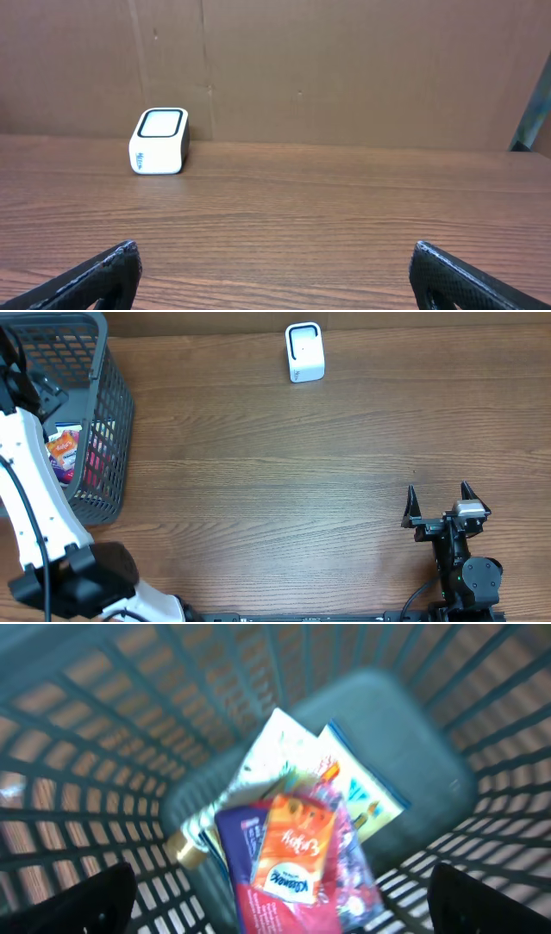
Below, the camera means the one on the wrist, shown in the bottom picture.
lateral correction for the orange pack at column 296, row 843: right
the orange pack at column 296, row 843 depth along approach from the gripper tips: 0.107 metres
